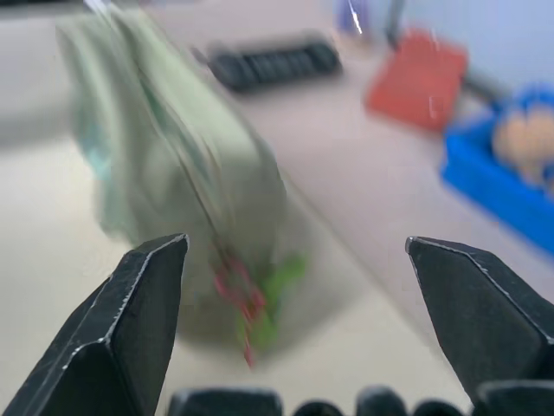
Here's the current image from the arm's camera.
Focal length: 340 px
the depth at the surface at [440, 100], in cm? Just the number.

48.1

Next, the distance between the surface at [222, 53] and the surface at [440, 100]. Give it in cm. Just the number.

32.2

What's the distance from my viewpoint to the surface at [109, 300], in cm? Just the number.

6.3

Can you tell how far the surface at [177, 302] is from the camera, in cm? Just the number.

9.0

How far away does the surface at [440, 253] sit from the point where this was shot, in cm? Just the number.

8.8

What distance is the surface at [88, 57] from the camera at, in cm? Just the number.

22.5

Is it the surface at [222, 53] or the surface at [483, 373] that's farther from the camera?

surface at [222, 53]

